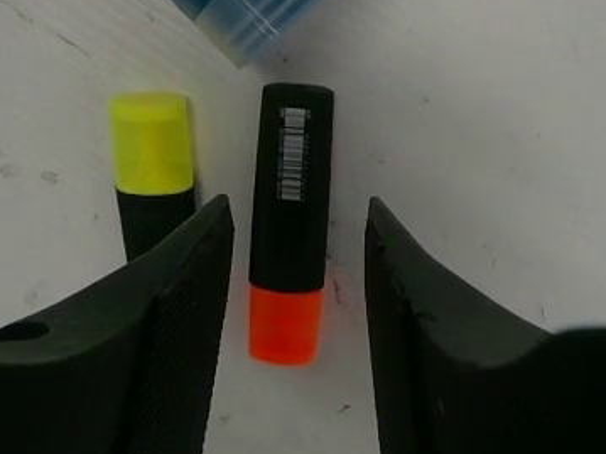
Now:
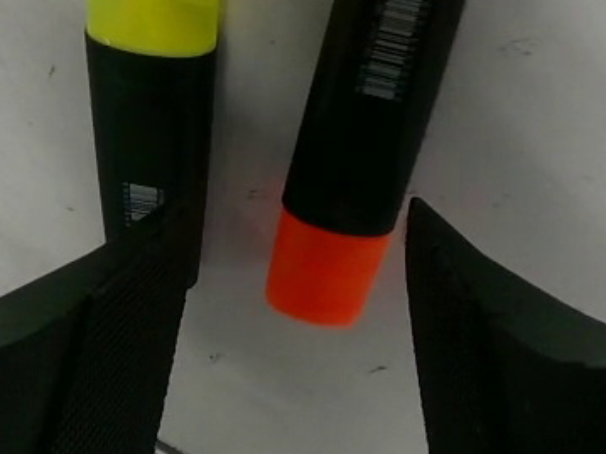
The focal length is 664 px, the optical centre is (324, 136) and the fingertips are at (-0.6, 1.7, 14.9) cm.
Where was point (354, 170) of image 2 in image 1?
[288, 248]
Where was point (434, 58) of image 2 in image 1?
[320, 171]
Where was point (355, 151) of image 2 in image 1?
[285, 235]
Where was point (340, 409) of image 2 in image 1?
[324, 449]
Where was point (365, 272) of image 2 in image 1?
[312, 318]
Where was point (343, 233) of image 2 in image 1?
[292, 292]
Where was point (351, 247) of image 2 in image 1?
[299, 301]
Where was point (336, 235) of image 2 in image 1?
[287, 294]
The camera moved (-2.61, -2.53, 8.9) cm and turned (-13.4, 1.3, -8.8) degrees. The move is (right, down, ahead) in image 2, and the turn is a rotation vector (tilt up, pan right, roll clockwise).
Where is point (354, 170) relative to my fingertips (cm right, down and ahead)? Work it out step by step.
Same point in image 1: (288, 248)
Lens distortion: small
With the camera's turn undone = (288, 248) rotated by (13.4, -1.3, 8.8) degrees = (269, 84)
Shift in y = 84 - 170 = -86 px
Pixels from centre = 84 - 136 = -52 px
Depth = (focal length * move down - pixels from centre * move ahead) / shift = (664 * (-2.53) - (-52) * 8.9) / (-86) = (-1679.92 - (-462.8)) / (-86) = -1217.12 / (-86) = 14.2 cm
Right of the camera = (x - centre x) * depth / focal length = (354 - 324) * 14.2 / 664 = 0.6 cm
Down from the camera = (y - centre y) * depth / focal length = (170 - 136) * 14.2 / 664 = 0.7 cm
From the fingertips = (right, down, depth) - fingertips = (0.6, 0.7, 14.2) - (-0.6, 1.7, 14.9) = (1.2, -1.0, -0.7) cm
Is that point where the fingertips would close? maybe
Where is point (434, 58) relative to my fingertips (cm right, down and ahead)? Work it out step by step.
Same point in image 1: (320, 171)
Lens distortion: small
With the camera's turn undone = (320, 171) rotated by (13.4, -1.3, 8.8) degrees = (311, 13)
Shift in x = 311 - 434 = -123 px
Pixels from centre = 311 - 324 = -13 px
Depth = (focal length * move right - pixels from centre * move ahead) / shift = (664 * (-2.61) - (-13) * 8.9) / (-123) = (-1733.04 - (-115.7)) / (-123) = -1617.34 / (-123) = 13.1 cm
Right of the camera = (x - centre x) * depth / focal length = (434 - 324) * 13.1 / 664 = 2.2 cm
Down from the camera = (y - centre y) * depth / focal length = (58 - 136) * 13.1 / 664 = -1.5 cm
From the fingertips = (right, down, depth) - fingertips = (2.2, -1.5, 13.1) - (-0.6, 1.7, 14.9) = (2.8, -3.2, -1.8) cm
Is that point where the fingertips would close? no
